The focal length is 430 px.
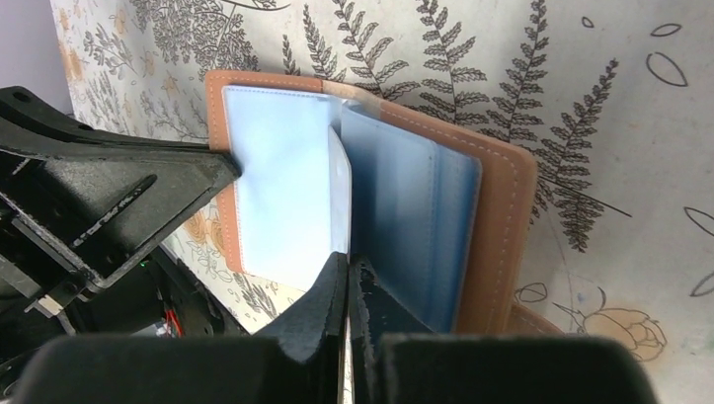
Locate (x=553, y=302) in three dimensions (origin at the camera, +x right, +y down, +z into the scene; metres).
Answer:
(0.058, 0.030, 0.127)

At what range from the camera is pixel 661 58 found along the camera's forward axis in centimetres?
9.3

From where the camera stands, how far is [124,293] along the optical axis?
33.4 centimetres

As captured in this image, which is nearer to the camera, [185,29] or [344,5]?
[344,5]

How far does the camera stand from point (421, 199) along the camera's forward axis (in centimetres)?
12.5

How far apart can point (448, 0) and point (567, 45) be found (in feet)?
0.120

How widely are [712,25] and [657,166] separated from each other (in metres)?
0.030

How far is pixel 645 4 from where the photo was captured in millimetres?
93

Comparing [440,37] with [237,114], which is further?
[237,114]

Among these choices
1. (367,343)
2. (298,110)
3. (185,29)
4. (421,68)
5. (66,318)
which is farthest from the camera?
(66,318)

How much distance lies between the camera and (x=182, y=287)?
334 millimetres

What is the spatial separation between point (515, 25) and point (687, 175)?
5.4 centimetres

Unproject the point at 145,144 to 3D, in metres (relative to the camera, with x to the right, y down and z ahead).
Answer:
(-0.098, -0.027, 0.197)

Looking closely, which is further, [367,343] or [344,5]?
[344,5]

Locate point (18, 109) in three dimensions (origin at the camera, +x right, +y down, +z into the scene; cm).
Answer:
(-15.8, -4.3, 19.6)

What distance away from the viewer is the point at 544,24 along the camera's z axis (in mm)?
108

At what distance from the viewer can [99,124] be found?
1.294 feet

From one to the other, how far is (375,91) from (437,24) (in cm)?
3.3

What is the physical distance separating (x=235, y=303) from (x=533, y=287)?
0.712 feet

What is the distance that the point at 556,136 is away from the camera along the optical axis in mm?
113

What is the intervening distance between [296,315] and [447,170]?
0.056 meters

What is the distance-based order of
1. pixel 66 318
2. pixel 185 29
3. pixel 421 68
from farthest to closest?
pixel 66 318 → pixel 185 29 → pixel 421 68

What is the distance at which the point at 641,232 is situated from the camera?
0.105 m
